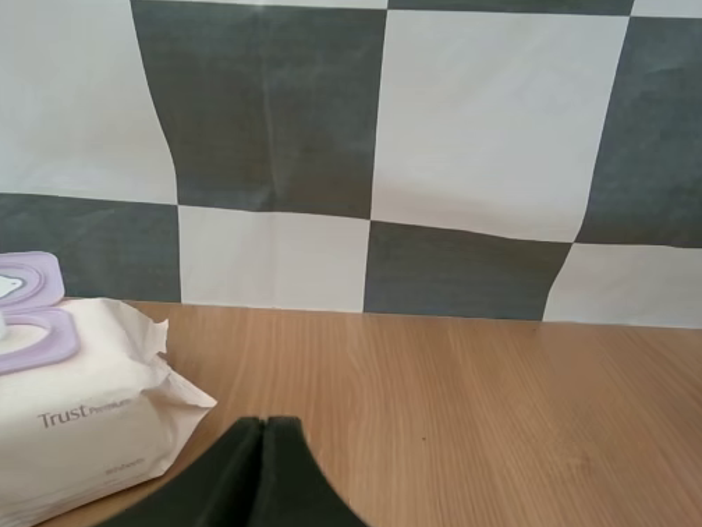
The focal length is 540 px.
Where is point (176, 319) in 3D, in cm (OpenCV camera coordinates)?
(-14.4, 4.7, 43.6)

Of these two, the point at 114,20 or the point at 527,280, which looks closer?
the point at 114,20

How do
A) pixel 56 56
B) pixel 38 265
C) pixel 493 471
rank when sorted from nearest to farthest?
pixel 493 471, pixel 38 265, pixel 56 56

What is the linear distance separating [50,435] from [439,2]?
1.070ft

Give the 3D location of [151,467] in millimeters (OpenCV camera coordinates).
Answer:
(-107, 109, 278)

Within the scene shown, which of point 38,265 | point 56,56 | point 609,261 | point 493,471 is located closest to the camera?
point 493,471

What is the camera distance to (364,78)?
0.363 meters

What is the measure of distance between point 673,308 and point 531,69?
25.3 centimetres

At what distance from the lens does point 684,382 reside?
413 millimetres

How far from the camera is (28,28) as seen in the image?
0.360 metres

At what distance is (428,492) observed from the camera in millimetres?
297

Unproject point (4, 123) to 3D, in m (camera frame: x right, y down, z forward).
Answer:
(-0.265, -0.107, 0.405)

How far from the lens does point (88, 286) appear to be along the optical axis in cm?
45.6

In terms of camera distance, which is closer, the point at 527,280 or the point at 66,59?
the point at 66,59

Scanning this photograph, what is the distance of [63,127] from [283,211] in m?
0.177

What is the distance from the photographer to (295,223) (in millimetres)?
439

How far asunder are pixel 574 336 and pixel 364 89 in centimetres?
27.0

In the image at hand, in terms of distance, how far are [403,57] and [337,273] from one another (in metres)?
0.180

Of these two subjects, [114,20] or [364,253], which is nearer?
[114,20]

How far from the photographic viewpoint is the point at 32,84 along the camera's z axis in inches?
15.16

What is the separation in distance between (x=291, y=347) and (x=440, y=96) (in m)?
0.211

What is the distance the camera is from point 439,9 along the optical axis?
1.133 ft

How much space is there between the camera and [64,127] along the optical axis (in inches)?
15.86
